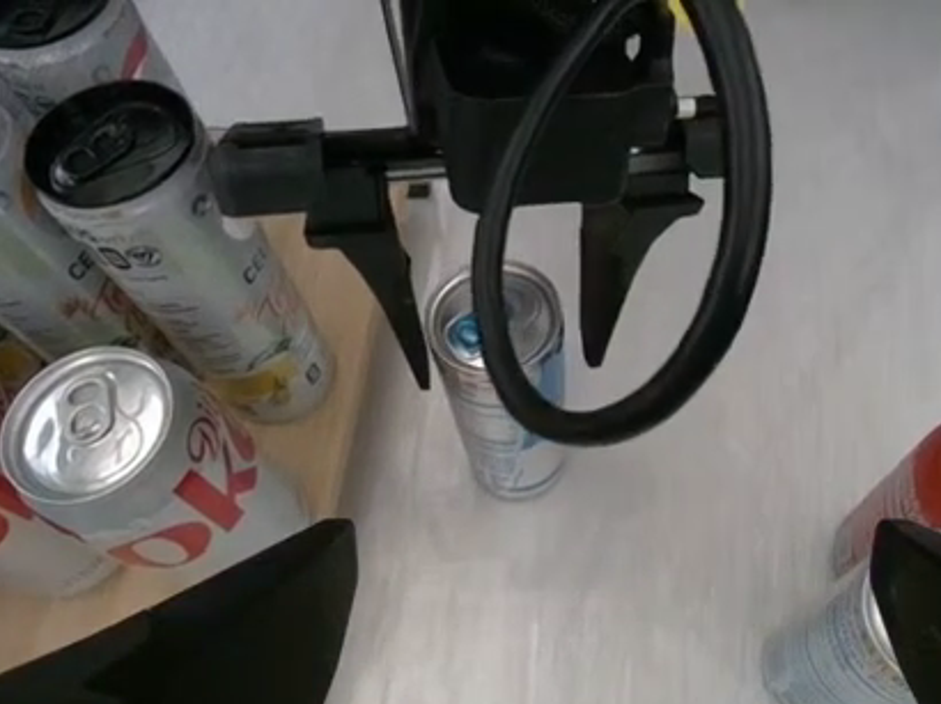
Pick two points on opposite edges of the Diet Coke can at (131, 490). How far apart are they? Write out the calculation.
Physical size ≈ 5.6 cm
Opposite edges: (85, 537), (217, 406)
Apparent size = sqrt((217 - 85)^2 + (537 - 406)^2) = 186 px
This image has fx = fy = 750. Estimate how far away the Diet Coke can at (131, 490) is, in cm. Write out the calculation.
Distance = focal length * physical size / apparent size = 750 * 5.6 / 186 = 22.6 cm
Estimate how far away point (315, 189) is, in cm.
22.2
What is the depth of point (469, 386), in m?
0.280
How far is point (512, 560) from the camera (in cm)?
37.4
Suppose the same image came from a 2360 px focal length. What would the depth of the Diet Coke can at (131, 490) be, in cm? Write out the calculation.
Distance = focal length * physical size / apparent size = 2360 * 5.6 / 186 = 71.1 cm
